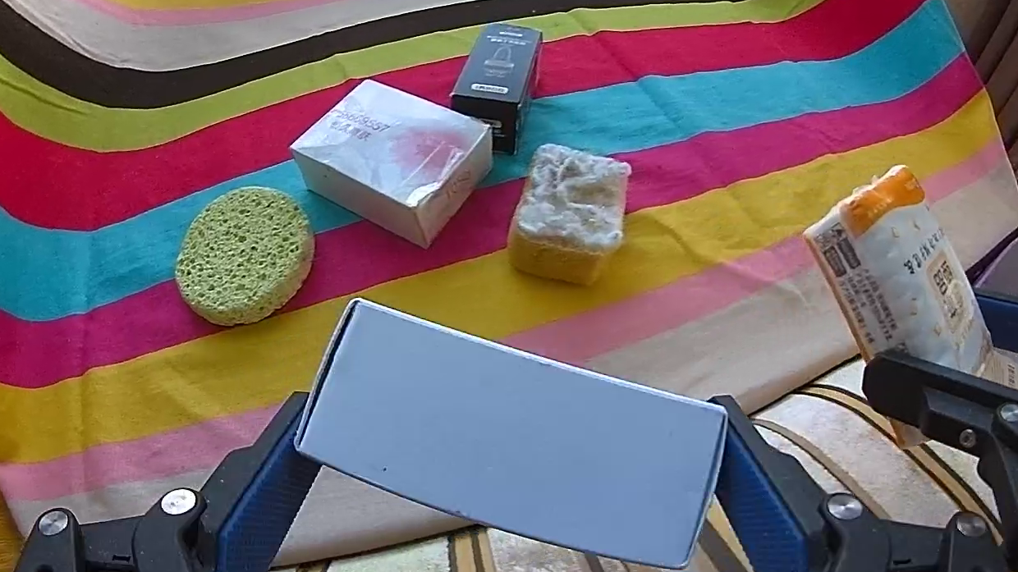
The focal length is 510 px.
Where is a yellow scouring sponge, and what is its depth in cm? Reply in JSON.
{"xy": [570, 225], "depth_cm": 22.5}
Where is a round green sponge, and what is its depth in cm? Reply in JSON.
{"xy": [245, 256], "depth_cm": 22.9}
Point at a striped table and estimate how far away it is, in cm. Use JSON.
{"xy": [805, 75], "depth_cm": 36.2}
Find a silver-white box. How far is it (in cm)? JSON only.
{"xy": [394, 158], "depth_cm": 23.8}
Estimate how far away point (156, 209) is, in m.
0.264
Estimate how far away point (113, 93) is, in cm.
29.2
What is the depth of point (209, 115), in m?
0.315
